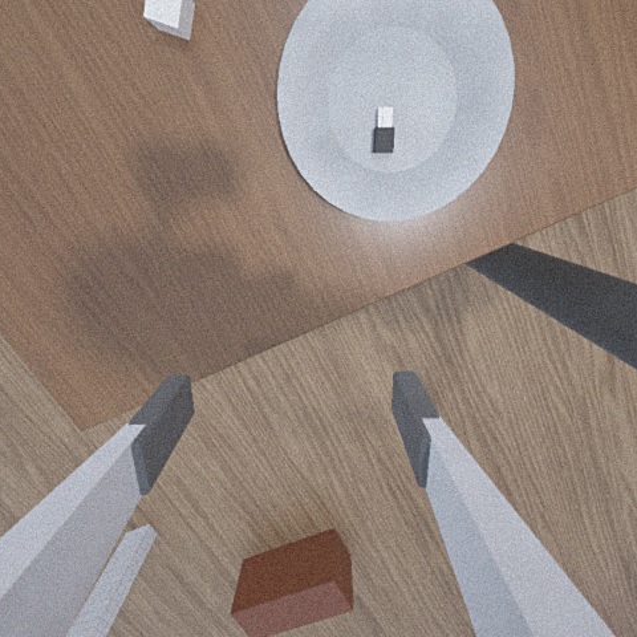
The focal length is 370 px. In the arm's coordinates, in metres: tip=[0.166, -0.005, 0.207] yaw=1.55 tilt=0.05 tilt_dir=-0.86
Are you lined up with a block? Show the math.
Block: pixel (171, 16)
Going straight down, the gripper lands at: (317, 258)
Error right in the image ≈ -0.106 m
Error up in the image ≈ 0.191 m
Image right, in the arm's axes = (cos(yaw), sin(yaw)) = (cos(1.55), sin(1.55)) = (0.021, 1.000)
Image up, in the arm's axes = (-sin(yaw), cos(yaw)) = (-1.000, 0.021)
Move = error right × image right + error up × image up = -0.106 × (0.021, 1.000) + 0.191 × (-1.000, 0.021) = (-0.193, -0.102) m
New position = tip + move = (0.166, -0.005) + (-0.193, -0.102) = (-0.027, -0.107) m
Length of the move = √((-0.193)² + (-0.102)²) = 0.218 m
Lined up (within 0.02 m)? 0.218 ≥ 0.02, so no
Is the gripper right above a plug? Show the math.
Plug: pixel (384, 133)
Going straight down, the gripper lands at: (317, 258)
Error right in the image ≈ 0.060 m
Error up in the image ≈ 0.110 m
Image right, in the arm's axes = (cos(yaw), sin(yaw)) = (cos(1.55), sin(1.55)) = (0.021, 1.000)
Image up, in the arm's axes = (-sin(yaw), cos(yaw)) = (-1.000, 0.021)
Move = error right × image right + error up × image up = 0.060 × (0.021, 1.000) + 0.110 × (-1.000, 0.021) = (-0.109, 0.062) m
New position = tip + move = (0.166, -0.005) + (-0.109, 0.062) = (0.057, 0.057) m
Length of the move = √((-0.109)² + 0.062²) = 0.125 m
Lined up (within 0.02 m)? 0.125 ≥ 0.02, so no
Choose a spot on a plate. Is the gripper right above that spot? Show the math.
Plate: pixel (408, 73)
Going straight down, the gripper lands at: (317, 258)
Error right in the image ≈ 0.080 m
Error up in the image ≈ 0.157 m
Image right, in the arm's axes = (cos(yaw), sin(yaw)) = (cos(1.55), sin(1.55)) = (0.021, 1.000)
Image up, in the arm's axes = (-sin(yaw), cos(yaw)) = (-1.000, 0.021)
Move = error right × image right + error up × image up = 0.080 × (0.021, 1.000) + 0.157 × (-1.000, 0.021) = (-0.155, 0.083) m
New position = tip + move = (0.166, -0.005) + (-0.155, 0.083) = (0.011, 0.078) m
Length of the move = √((-0.155)² + 0.083²) = 0.176 m
Lined up (within 0.02 m)? 0.176 ≥ 0.02, so no
